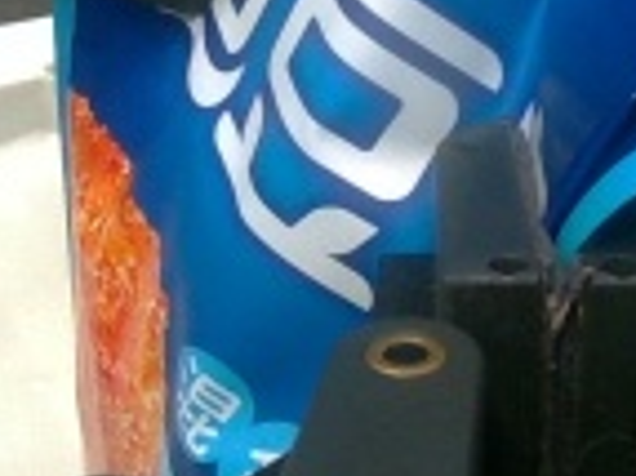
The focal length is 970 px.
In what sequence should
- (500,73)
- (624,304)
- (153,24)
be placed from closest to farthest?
(624,304), (500,73), (153,24)

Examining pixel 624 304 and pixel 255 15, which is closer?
pixel 624 304

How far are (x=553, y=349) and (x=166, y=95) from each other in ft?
0.287

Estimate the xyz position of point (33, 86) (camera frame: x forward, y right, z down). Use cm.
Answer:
(51.6, -14.6, -7.9)

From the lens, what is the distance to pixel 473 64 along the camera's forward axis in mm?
114

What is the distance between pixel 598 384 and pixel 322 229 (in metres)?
0.062

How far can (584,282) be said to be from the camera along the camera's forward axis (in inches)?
3.05

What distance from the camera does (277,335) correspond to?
0.146 meters

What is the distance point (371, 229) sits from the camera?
13.1 centimetres

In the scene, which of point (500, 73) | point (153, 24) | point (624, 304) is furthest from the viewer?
point (153, 24)

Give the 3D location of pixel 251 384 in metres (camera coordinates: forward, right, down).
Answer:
(0.150, -0.010, 0.022)

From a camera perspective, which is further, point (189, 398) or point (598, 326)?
point (189, 398)

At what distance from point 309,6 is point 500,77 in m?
0.028

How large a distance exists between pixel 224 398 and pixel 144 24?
0.058 metres

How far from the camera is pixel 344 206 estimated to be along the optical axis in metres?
0.132

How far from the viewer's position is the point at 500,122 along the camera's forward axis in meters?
0.110

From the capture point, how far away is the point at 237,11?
0.439ft

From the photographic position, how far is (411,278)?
0.299 ft

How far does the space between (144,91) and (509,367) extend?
9.0 cm

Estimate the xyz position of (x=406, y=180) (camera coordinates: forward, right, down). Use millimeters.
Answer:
(125, 12, -8)

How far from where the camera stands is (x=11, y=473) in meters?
0.390

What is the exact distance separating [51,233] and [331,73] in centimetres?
37.8

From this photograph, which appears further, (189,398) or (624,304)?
(189,398)
